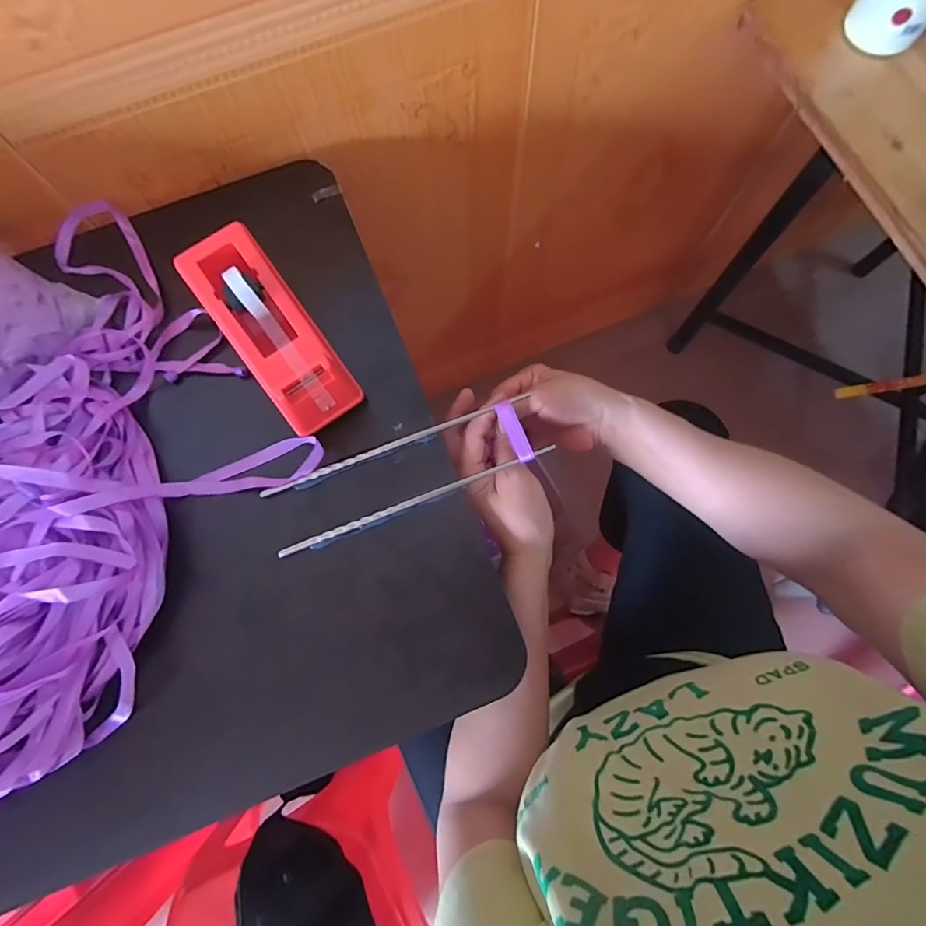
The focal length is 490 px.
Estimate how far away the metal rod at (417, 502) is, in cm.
37.8
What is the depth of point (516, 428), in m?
0.382
